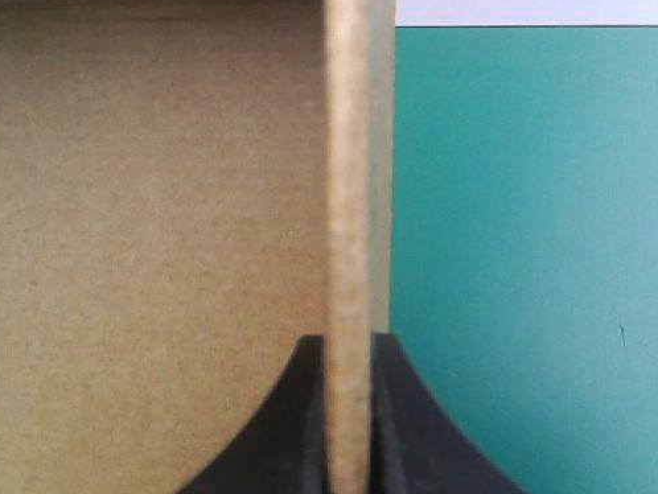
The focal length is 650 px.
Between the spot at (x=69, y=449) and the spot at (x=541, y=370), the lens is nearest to the spot at (x=69, y=449).
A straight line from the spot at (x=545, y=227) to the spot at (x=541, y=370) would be eighty-nine millimetres long.
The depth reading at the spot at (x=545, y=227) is four hundred six millimetres.
